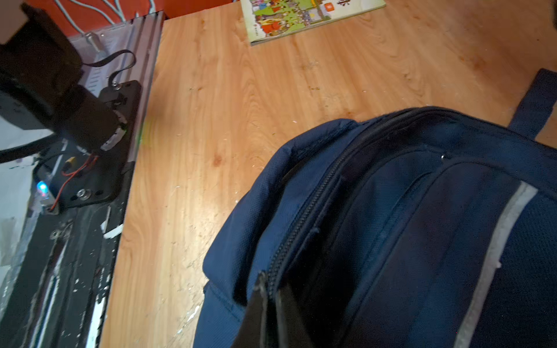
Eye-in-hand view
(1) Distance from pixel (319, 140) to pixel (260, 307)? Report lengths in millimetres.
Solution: 119 mm
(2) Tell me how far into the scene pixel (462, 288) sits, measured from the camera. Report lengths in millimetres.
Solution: 115 mm
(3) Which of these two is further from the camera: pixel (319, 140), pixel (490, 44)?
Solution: Pixel (490, 44)
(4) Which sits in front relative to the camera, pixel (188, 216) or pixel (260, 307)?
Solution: Pixel (260, 307)
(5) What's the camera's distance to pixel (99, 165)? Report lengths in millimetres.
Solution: 266 mm
